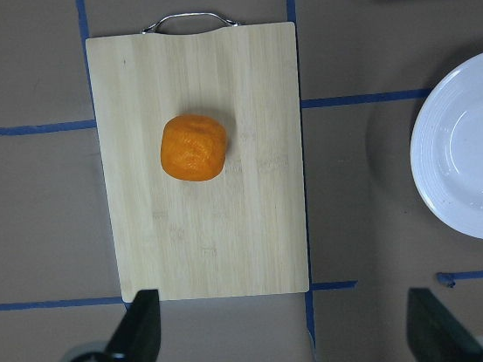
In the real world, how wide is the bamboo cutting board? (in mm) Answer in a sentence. I'd estimate 238 mm.
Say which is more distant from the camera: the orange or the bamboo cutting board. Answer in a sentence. The bamboo cutting board is more distant.
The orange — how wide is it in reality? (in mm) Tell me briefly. Best guess: 68 mm.
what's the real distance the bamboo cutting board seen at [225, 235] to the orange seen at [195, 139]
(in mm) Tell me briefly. Around 145 mm.
